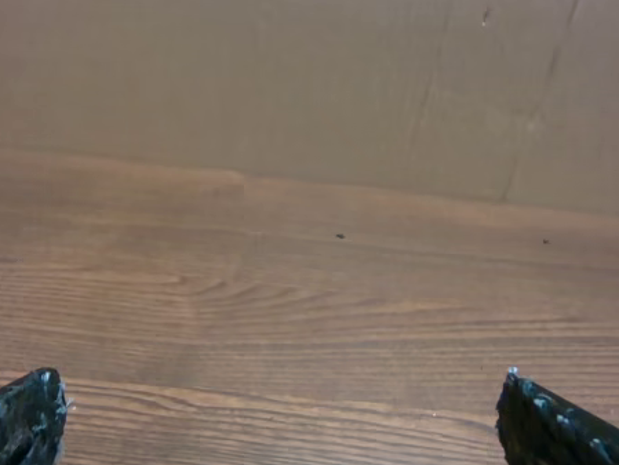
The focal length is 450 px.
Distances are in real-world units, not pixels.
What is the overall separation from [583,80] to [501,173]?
0.145 metres

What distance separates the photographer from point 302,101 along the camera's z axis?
57.7 cm

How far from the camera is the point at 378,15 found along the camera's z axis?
0.532 meters

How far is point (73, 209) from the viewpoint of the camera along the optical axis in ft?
1.556

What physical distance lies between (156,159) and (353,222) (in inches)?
11.34

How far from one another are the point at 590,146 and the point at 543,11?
0.192 metres

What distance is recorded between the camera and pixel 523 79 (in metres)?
0.570

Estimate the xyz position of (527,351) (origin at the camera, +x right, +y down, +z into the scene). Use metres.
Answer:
(0.177, 0.097, 0.371)

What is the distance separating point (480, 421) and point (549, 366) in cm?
9.7

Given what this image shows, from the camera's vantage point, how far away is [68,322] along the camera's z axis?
32.9 cm

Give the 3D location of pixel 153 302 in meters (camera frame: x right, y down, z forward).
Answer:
(-0.128, 0.058, 0.360)

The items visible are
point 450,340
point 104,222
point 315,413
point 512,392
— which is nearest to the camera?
point 512,392

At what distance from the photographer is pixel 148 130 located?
59.0 cm

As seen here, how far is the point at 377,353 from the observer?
34.5 cm

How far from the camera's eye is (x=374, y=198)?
59.5 cm

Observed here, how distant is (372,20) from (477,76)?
0.490ft

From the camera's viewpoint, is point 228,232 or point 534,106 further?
point 534,106

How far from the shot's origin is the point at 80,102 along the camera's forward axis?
0.573 metres

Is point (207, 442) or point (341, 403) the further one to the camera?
point (341, 403)

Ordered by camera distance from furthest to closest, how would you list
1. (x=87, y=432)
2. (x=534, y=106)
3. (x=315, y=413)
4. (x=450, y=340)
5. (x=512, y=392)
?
(x=534, y=106) → (x=450, y=340) → (x=315, y=413) → (x=87, y=432) → (x=512, y=392)

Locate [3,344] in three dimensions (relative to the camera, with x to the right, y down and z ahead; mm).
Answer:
(-214, 78, 301)

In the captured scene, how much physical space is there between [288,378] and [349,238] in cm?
21.5
